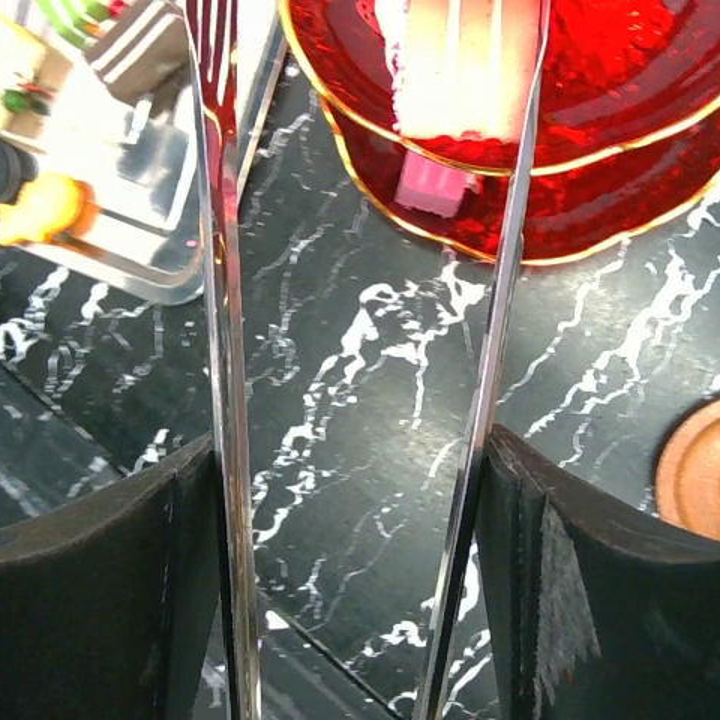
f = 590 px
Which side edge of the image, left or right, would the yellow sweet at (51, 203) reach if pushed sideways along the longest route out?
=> right
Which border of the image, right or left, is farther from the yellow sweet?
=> right
